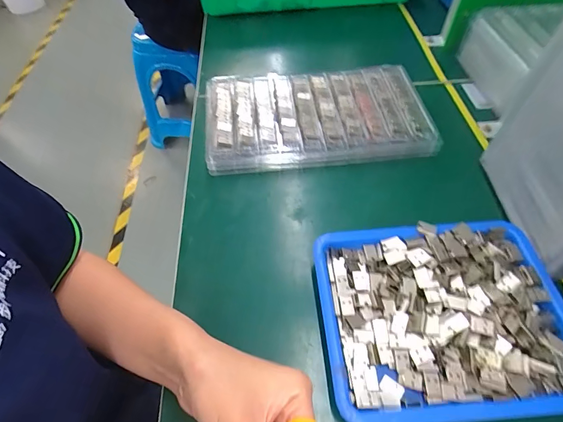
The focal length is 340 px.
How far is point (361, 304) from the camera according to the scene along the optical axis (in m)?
0.318

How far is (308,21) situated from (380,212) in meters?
0.450

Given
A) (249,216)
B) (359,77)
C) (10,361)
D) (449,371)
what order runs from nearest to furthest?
(10,361) < (449,371) < (249,216) < (359,77)

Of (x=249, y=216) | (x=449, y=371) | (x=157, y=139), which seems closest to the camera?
(x=449, y=371)

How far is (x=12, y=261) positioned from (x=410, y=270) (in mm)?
319

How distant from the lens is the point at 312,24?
2.191ft

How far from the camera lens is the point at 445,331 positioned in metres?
0.299

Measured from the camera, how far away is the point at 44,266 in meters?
0.258

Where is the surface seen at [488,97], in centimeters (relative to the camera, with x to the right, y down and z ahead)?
(30.6, -16.8, 51.9)

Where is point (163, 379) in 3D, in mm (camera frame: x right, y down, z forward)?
(-87, 123, 249)

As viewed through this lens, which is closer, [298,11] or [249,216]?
[249,216]

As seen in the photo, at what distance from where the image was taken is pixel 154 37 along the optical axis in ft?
3.877

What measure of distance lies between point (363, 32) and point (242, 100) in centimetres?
30.8

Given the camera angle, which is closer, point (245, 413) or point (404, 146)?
point (245, 413)

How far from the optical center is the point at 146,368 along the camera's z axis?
258 mm

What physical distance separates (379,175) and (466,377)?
0.238 metres

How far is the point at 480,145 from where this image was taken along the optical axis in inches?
17.54

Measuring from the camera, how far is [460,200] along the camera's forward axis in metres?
0.417

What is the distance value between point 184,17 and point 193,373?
103.6cm

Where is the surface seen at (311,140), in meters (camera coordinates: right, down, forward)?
(0.038, -0.090, 0.444)

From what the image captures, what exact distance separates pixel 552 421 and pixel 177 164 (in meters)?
1.459

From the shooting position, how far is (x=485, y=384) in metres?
0.278
